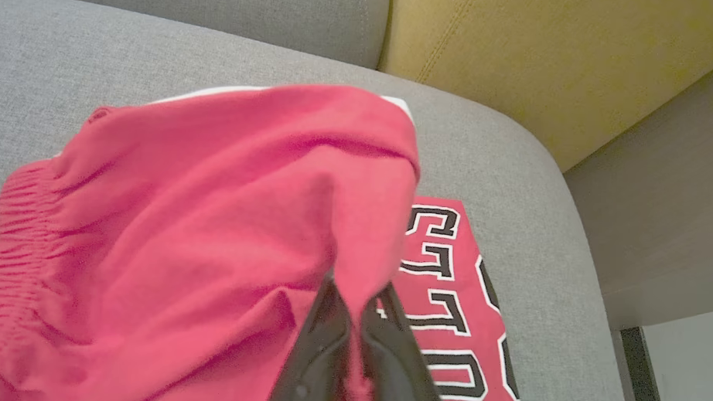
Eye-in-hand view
The surface at (591, 200) and the surface at (230, 276) are 54 cm apart.
Relative to the camera, the garment at (165, 244) sits at a depth of 15 cm.
The surface at (179, 287) and the garment at (165, 244) are 2 cm apart.
Along the camera's viewing axis, the surface at (179, 287) is 14 cm out.
Between the surface at (230, 276) and the surface at (604, 169), the lens is nearest to the surface at (230, 276).
